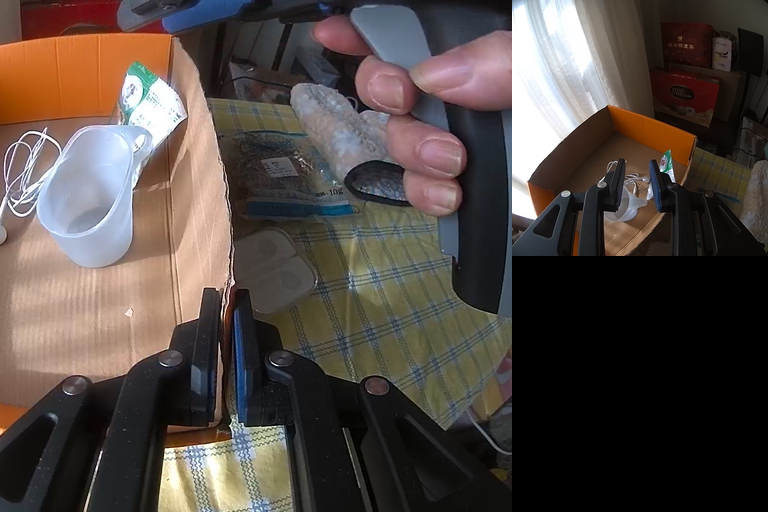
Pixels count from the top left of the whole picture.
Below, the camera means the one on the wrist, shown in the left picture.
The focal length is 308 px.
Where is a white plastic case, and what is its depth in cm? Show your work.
Location: (272, 267)
Endpoints: (246, 235), (292, 303)
Apparent size = √((292 − 246)² + (303 − 235)²) = 82 px
Real size ≈ 5.8 cm
Distance from the camera = focal length × real size ÷ apparent size = 308 × 5.8 ÷ 82 = 21.8 cm
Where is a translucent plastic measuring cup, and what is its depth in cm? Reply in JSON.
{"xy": [93, 207], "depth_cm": 21.1}
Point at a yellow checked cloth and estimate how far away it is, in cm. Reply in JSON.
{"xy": [390, 298], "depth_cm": 22.6}
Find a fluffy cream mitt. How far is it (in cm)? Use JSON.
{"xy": [341, 134], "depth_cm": 28.8}
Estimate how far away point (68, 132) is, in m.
0.27
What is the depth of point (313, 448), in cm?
4.6
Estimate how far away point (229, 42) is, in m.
0.87
